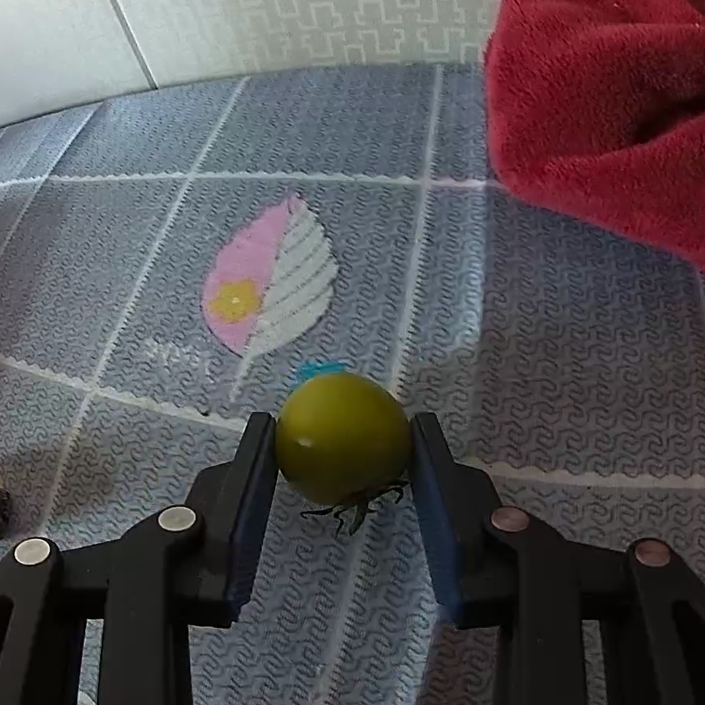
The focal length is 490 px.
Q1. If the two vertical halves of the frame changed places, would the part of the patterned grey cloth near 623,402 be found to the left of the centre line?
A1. yes

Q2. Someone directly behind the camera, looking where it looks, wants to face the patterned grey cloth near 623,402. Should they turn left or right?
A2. right

